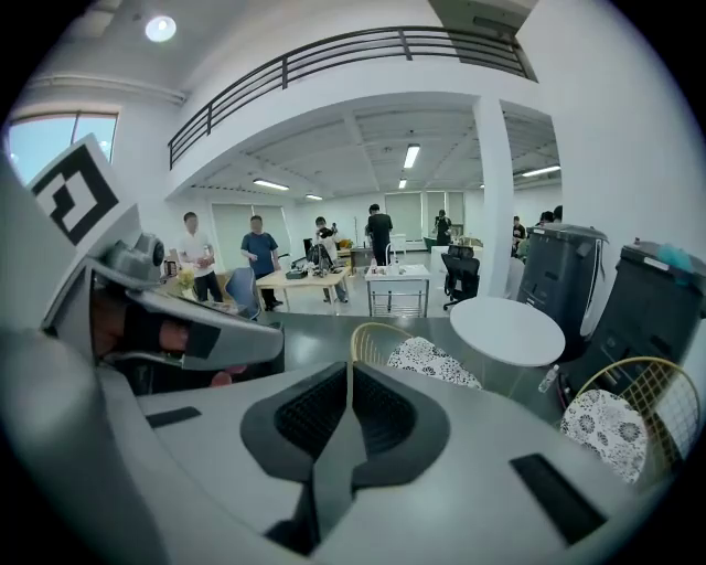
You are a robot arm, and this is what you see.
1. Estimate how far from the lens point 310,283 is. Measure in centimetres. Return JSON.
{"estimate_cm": 205.4}
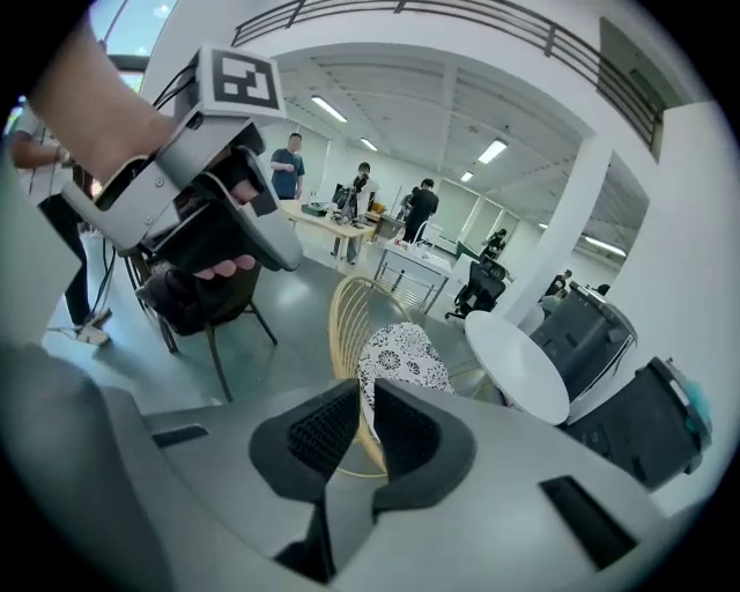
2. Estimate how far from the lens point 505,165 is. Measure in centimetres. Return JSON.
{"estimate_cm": 270.7}
